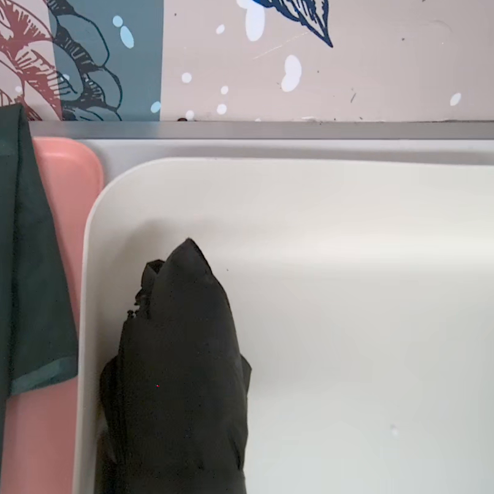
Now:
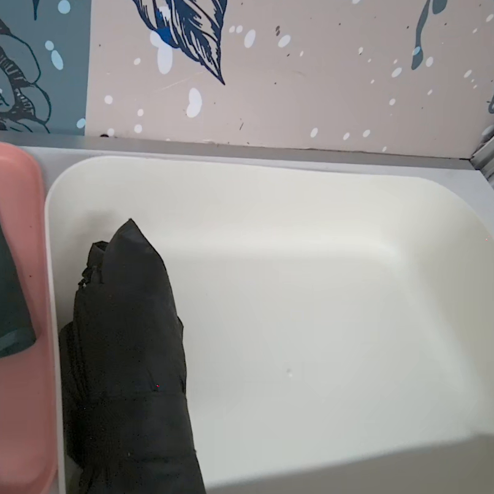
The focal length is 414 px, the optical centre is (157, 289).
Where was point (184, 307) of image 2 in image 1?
[255, 343]
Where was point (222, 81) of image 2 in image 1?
[329, 42]
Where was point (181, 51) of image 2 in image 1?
[276, 11]
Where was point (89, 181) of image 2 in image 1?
[147, 187]
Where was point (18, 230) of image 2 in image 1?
[75, 238]
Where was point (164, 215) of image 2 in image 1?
[243, 219]
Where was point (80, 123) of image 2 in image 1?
[155, 107]
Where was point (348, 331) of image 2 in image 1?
[485, 376]
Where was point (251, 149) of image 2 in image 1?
[364, 126]
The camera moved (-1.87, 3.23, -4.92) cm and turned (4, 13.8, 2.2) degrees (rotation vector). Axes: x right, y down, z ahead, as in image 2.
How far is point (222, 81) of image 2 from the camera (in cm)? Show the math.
Same point in image 1: (329, 42)
Lens distortion: small, but non-square pixels can throw off triangulation
Depth by eye ~ 42.7 cm
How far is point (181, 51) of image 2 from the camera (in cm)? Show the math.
Same point in image 1: (276, 11)
Lens distortion: small, but non-square pixels can throw off triangulation
Depth by eye ~ 39.5 cm
